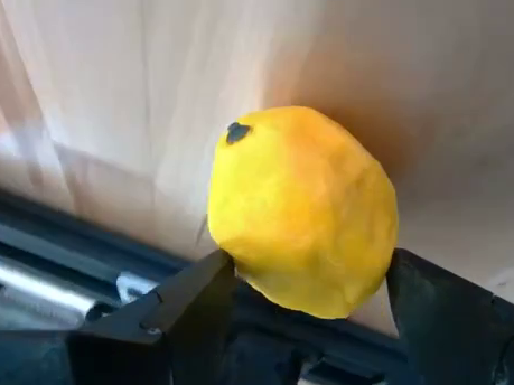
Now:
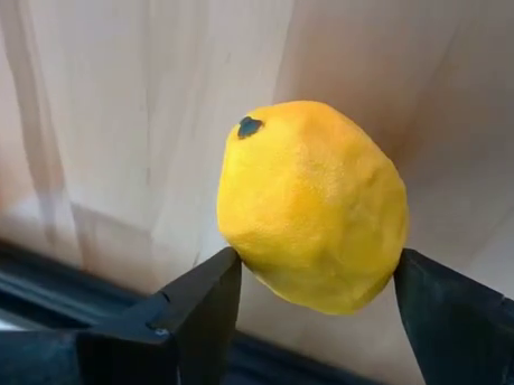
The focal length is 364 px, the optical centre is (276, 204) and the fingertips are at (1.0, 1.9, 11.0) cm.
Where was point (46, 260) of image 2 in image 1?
[33, 204]
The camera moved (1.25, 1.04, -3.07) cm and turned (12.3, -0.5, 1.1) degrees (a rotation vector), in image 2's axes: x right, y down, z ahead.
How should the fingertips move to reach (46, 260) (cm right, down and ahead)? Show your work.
In image 1: (33, 204)
Lens distortion: small
Corrected for the turn = (33, 204) rotated by (-12.3, 0.5, -1.1) degrees = (32, 288)
Shift in y = 288 - 260 = 28 px
Pixels from centre = 288 - 204 = 84 px
Depth = (focal length * move down - pixels from centre * move ahead) / shift = (364 * 1.04 - 84 * (-3.07)) / 28 = (378.56 - (-257.88)) / 28 = 636.44 / 28 = 22.7 cm
Right of the camera: about -14.5 cm
Down from the camera: about 3.6 cm
Offset = (right, down, depth) - fingertips = (-14.5, 3.6, 22.7) - (1.0, 1.9, 11.0) = (-15.5, 1.7, 11.7) cm
Between the fingers? no
